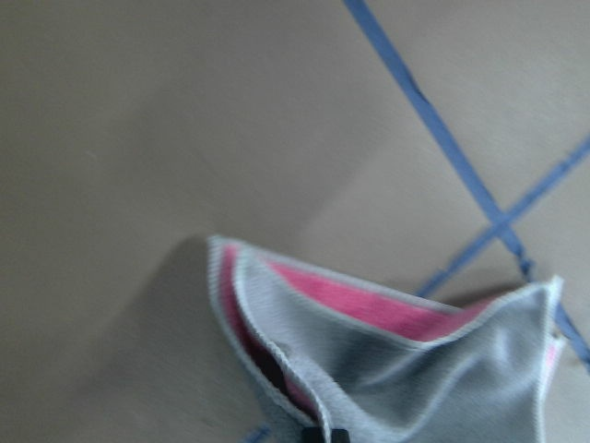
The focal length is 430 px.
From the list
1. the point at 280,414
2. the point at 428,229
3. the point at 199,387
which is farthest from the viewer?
the point at 428,229

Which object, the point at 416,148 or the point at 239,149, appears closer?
the point at 239,149

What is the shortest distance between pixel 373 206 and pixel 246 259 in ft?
0.256

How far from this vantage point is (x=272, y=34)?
221mm

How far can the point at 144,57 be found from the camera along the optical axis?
8.24 inches

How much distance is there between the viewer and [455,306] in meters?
0.262

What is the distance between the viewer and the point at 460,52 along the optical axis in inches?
9.66

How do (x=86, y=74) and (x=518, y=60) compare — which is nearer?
(x=86, y=74)

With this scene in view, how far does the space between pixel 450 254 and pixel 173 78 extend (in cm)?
18.4

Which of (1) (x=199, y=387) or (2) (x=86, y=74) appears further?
(1) (x=199, y=387)

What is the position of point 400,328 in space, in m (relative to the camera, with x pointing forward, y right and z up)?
(0.251, 0.062, -0.061)

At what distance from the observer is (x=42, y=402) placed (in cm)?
21.5

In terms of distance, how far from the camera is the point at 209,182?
222mm

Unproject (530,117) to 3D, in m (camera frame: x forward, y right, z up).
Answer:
(0.261, 0.143, 0.065)

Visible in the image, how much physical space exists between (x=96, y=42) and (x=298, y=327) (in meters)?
0.174

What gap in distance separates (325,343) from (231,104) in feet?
0.452

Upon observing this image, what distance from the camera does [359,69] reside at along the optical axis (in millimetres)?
233

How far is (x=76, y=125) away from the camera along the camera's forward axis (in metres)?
0.206

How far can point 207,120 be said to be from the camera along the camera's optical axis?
219 mm

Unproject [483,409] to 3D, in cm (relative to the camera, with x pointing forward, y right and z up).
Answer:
(26.9, 11.8, -11.6)

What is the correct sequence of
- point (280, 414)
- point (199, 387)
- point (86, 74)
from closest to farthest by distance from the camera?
point (280, 414) → point (86, 74) → point (199, 387)

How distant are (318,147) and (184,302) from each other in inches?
4.29

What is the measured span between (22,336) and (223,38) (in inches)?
7.02
